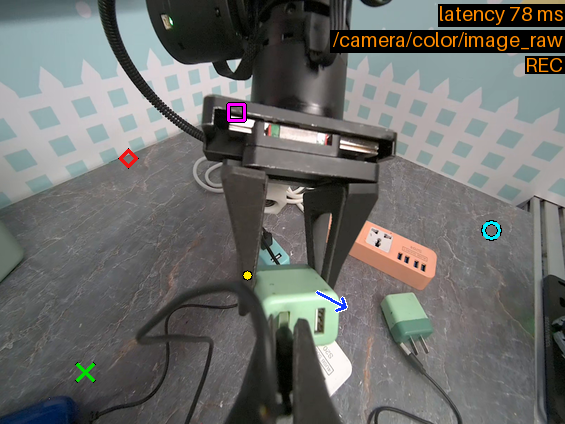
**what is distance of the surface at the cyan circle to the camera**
About 41.4cm.

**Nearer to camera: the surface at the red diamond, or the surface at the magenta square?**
It looks like the surface at the magenta square is nearer.

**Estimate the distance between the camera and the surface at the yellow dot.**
The surface at the yellow dot sits about 11.9cm away.

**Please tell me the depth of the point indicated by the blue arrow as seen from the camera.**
I'd estimate 30.6cm.

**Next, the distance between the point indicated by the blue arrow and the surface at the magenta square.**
Around 27.4cm, point to point.

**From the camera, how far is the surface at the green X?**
Roughly 24.4cm from the viewpoint.

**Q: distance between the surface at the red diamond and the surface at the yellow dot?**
It's about 49.3cm.

